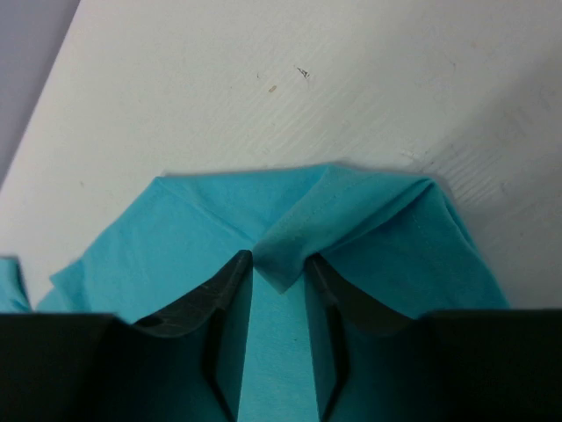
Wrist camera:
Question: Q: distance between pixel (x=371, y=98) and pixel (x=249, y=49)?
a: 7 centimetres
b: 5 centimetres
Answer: a

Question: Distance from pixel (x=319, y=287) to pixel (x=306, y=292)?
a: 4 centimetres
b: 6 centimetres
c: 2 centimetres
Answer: a

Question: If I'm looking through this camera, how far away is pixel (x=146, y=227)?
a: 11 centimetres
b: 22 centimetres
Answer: b

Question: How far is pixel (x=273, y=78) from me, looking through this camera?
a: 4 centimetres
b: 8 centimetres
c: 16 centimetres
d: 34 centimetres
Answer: c

